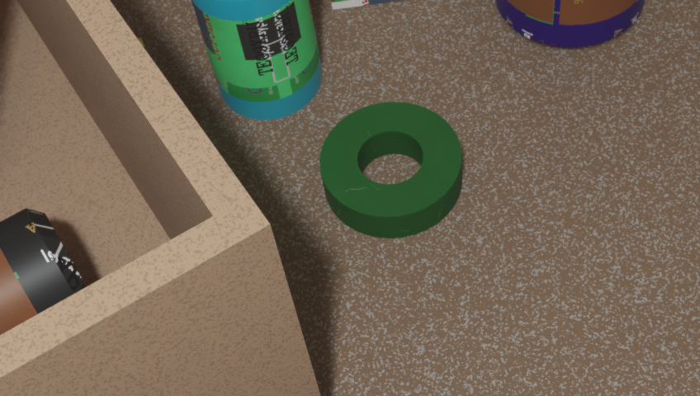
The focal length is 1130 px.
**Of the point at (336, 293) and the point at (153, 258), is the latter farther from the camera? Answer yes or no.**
No

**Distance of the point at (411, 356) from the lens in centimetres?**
50.7 cm

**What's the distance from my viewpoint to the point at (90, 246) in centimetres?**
55.6 cm

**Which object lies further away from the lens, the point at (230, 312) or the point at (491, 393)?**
The point at (491, 393)

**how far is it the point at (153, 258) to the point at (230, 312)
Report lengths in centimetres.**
3.9 cm

